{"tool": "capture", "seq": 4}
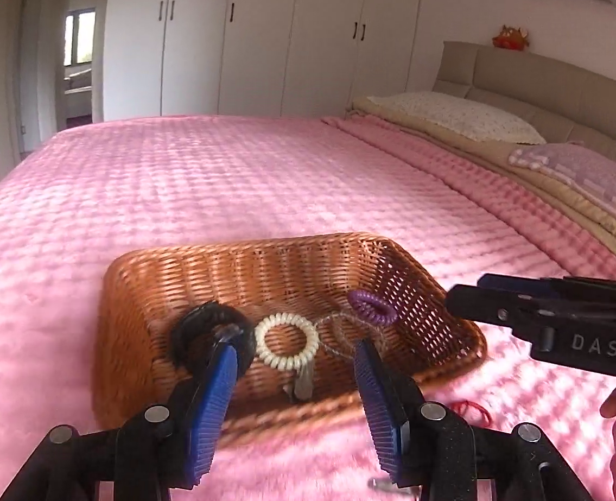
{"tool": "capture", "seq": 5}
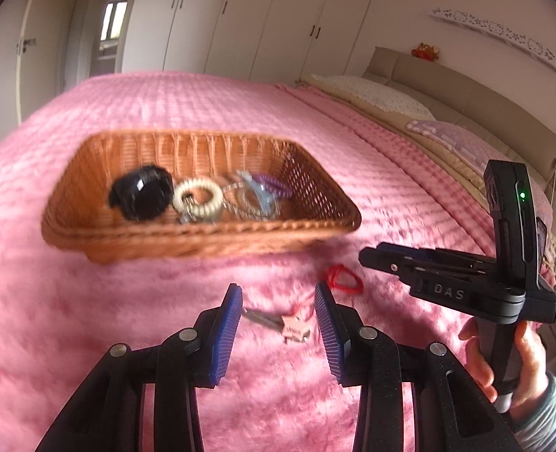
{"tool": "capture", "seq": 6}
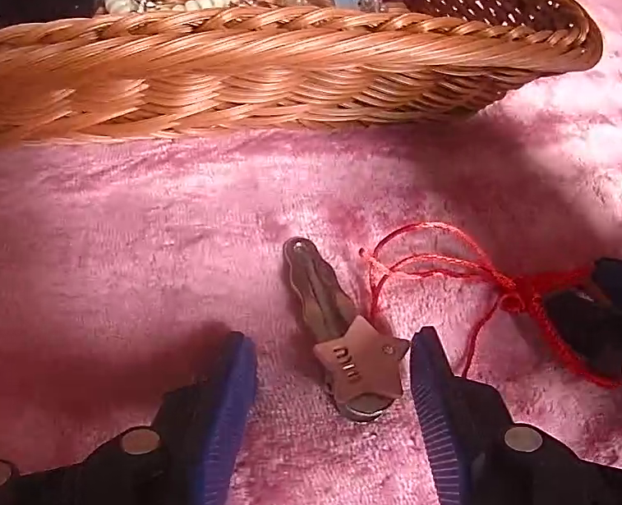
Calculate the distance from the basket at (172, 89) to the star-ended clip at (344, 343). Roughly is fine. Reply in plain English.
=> 8cm
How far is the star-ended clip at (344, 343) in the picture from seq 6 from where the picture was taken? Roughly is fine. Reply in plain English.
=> Somewhere near 13cm.
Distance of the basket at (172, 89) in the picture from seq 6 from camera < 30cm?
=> Yes.
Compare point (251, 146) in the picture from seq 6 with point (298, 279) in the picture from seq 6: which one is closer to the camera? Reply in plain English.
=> Point (298, 279) in the picture from seq 6, I think.
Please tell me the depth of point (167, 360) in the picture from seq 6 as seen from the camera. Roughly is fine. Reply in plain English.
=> 12cm, roughly.
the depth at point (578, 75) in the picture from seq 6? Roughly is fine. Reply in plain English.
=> Point (578, 75) in the picture from seq 6 sits about 25cm away.
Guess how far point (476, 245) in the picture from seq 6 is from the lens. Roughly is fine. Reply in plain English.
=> Its depth is about 16cm.
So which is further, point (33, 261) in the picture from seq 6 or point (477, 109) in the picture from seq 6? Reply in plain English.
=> My answer is point (477, 109) in the picture from seq 6.
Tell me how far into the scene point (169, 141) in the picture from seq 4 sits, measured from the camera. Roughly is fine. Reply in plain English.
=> Approximately 84cm.
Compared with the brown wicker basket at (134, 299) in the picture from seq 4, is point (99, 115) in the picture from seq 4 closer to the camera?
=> No.
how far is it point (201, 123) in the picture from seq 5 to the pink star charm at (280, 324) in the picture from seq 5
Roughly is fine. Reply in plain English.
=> About 44cm apart.
